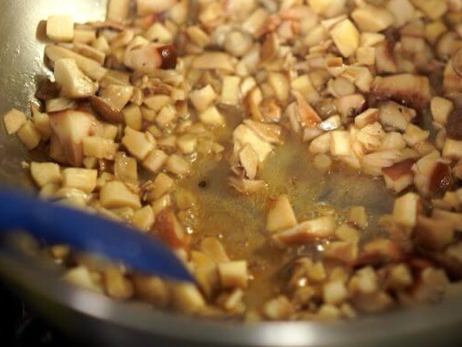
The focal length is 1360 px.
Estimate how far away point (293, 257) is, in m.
0.459
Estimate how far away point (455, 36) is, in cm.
51.9
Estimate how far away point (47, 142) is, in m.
0.484
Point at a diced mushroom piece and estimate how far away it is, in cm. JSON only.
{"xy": [306, 232], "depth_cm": 45.8}
